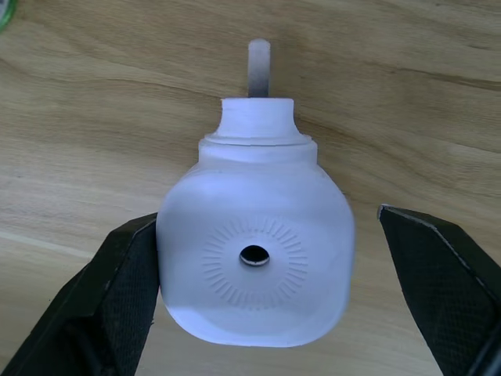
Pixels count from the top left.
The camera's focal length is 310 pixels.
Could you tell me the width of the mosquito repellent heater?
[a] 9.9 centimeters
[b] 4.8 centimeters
[b]
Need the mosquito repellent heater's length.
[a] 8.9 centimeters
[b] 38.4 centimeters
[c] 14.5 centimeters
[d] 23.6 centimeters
[a]
